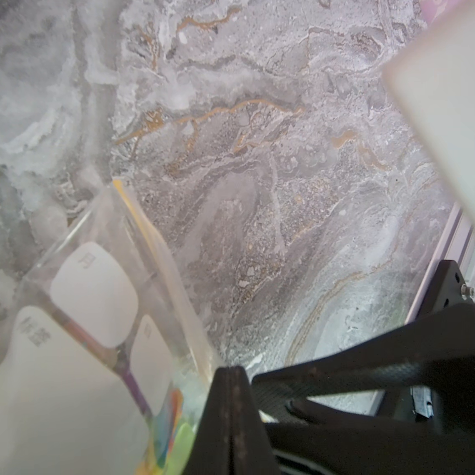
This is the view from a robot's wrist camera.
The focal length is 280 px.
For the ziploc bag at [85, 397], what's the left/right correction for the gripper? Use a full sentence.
Taken left-right from the claw, the ziploc bag at [85, 397] is located 3.9 cm to the left.
